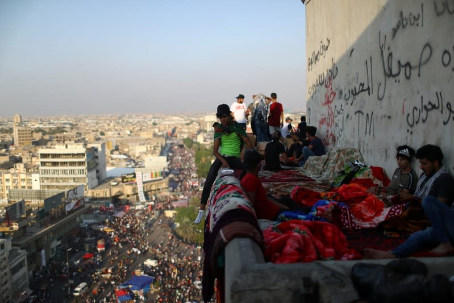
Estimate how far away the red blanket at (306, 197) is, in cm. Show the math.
Edge pixels: (292, 190), (322, 199)
True size ≈ 38.9 cm
Apparent size = √((322 - 292)² + (199 - 190)²) = 31 px
Focal length ≈ 400 px
Distance = focal length · true size / apparent size = 400 · 38.9 / 31 = 501.9 cm
